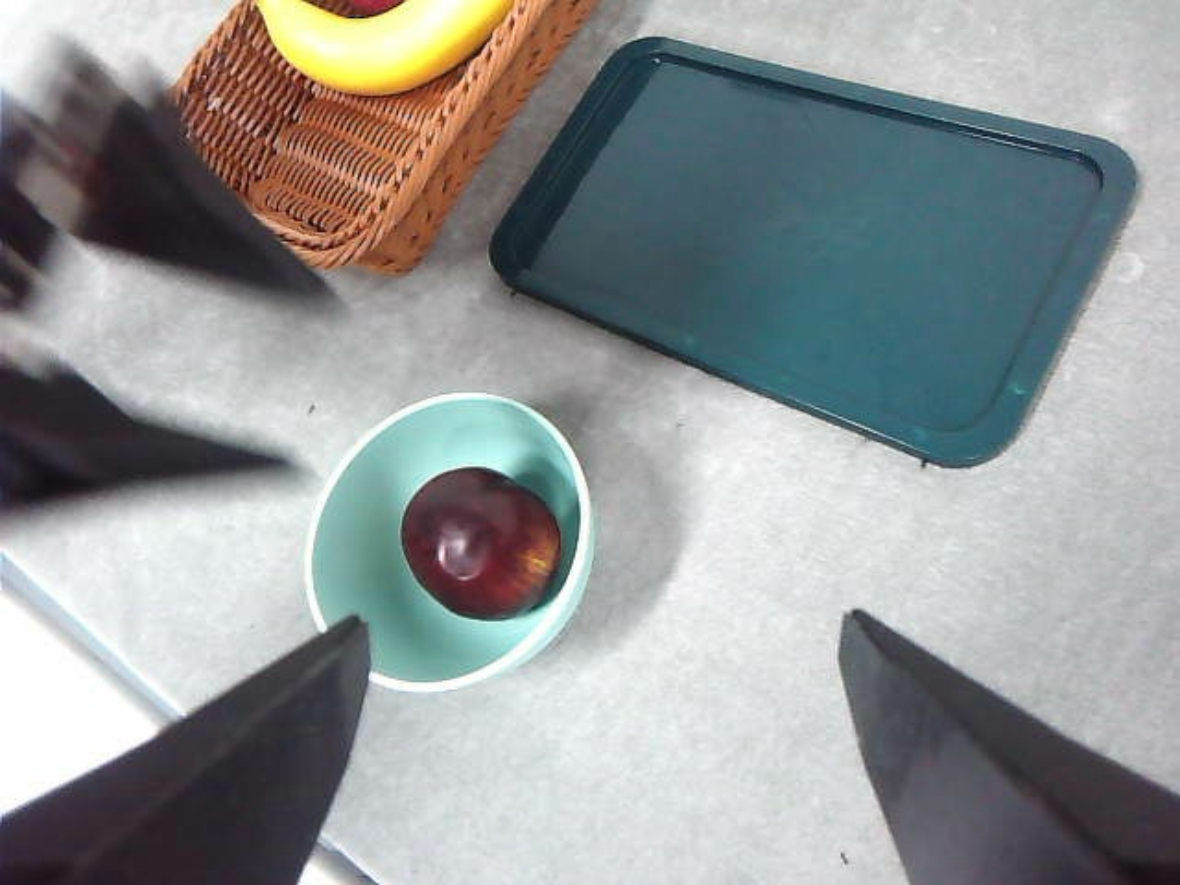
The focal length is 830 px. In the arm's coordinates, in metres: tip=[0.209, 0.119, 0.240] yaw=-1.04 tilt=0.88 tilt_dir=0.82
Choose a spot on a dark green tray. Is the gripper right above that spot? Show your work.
Dark green tray: pixel (819, 240)
Going straight down, the gripper lands at: (792, 773)
Offset right in the picture ≈ 0.035 m
Offset up in the picture ≈ 0.226 m
Picture right, in the arm's axes = (cos(yaw), sin(yaw)) = (cos(-1.04), sin(-1.04)) = (0.506, -0.862)
Picture up, in the arm's axes = (-sin(yaw), cos(yaw)) = (0.862, 0.506)
Move = offset right * picture right + offset up * picture up = 0.035 * (0.506, -0.862) + 0.226 * (0.862, 0.506) = (0.213, 0.084) m
New position = tip + move = (0.209, 0.119) + (0.213, 0.084) = (0.422, 0.203) m
Length of the move = sqrt(0.213^2 + 0.084^2) = 0.229 m
Lined up (within 0.02 m)? 0.229 >= 0.02, so no
